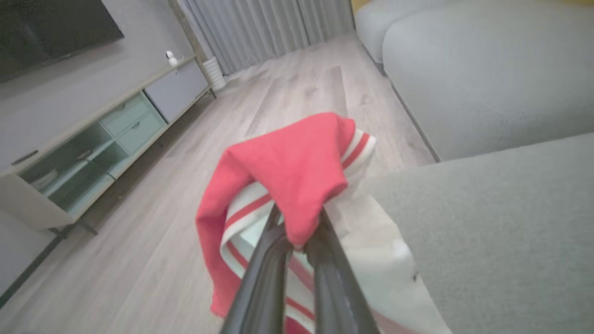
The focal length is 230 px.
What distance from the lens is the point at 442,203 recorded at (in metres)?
0.29

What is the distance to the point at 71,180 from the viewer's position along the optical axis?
1295 millimetres

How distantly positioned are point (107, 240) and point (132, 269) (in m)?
0.40

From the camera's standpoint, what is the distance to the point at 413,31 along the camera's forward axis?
0.96 meters

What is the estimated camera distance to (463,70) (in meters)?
0.58

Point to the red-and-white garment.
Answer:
(287, 172)

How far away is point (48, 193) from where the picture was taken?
1121 millimetres

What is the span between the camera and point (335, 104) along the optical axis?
149.2 centimetres

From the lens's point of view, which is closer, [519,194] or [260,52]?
[519,194]

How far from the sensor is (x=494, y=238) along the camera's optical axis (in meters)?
0.24

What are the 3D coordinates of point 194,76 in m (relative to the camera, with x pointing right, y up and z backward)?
(-1.076, 1.063, -2.356)

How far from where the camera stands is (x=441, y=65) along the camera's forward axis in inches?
26.31

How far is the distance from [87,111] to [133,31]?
1024mm

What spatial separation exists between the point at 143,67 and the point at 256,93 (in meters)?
1.12

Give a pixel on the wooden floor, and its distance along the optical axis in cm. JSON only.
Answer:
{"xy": [139, 260], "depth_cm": 100.4}

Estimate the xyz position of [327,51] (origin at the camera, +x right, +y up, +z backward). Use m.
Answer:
(0.355, 1.446, -2.586)

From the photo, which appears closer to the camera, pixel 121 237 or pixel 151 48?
pixel 121 237

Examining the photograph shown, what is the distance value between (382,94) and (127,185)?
1891 mm

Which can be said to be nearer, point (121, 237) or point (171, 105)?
point (121, 237)
